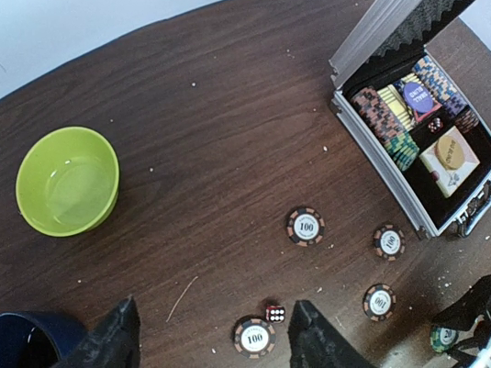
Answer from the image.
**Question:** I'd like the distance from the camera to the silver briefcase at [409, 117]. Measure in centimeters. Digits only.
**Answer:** 33.4

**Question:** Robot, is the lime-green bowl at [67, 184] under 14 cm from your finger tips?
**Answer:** No

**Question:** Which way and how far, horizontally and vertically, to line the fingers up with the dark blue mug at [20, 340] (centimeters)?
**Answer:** 18.9 left, then 17.1 down

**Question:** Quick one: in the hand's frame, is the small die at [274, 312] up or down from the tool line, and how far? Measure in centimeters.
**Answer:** 16.0 down

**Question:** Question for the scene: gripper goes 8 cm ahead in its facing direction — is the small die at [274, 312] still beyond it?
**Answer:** Yes

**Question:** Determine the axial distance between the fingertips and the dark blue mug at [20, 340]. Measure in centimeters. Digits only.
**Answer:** 6.9

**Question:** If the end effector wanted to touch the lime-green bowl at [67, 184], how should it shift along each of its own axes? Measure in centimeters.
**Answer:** 16.2 left, then 7.1 down, then 21.0 forward

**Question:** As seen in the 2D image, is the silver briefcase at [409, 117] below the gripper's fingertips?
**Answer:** No

